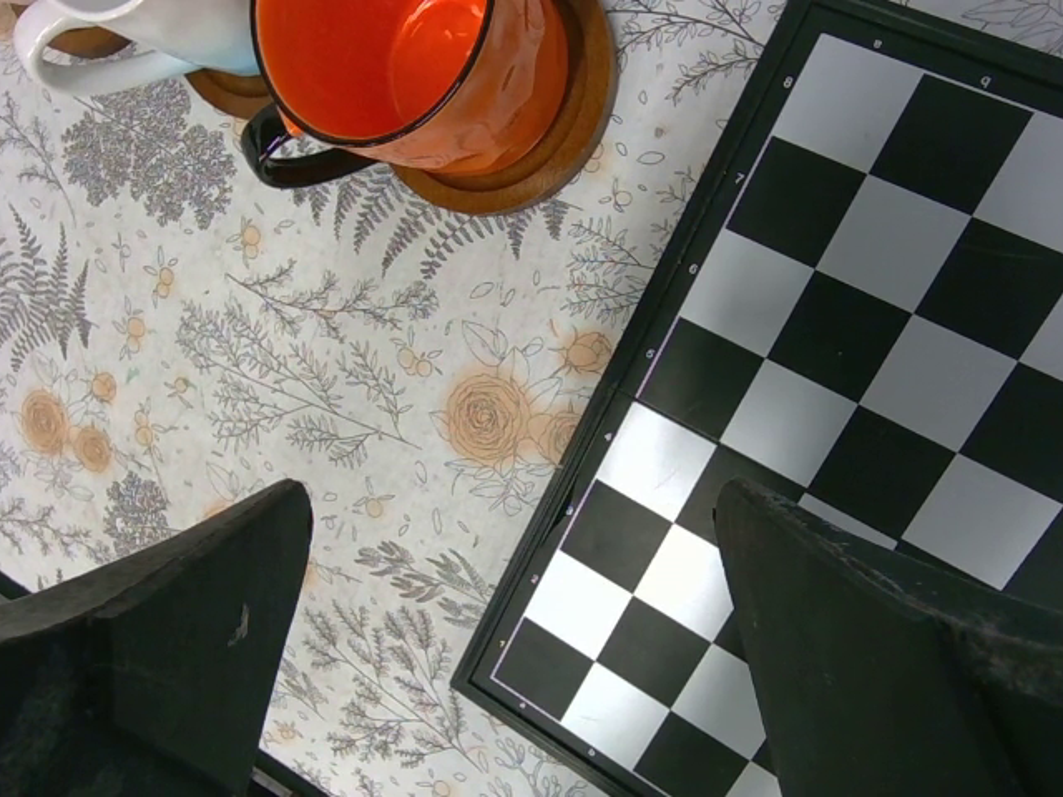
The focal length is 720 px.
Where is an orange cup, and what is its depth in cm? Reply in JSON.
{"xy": [419, 82], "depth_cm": 30.0}
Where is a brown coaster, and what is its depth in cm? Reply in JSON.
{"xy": [502, 191], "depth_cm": 30.0}
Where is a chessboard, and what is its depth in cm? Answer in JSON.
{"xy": [917, 347], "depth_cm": 24.5}
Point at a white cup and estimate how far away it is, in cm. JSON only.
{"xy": [195, 34], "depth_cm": 27.3}
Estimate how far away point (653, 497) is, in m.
0.284
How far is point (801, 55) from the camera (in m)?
0.246
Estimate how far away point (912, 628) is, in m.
0.075
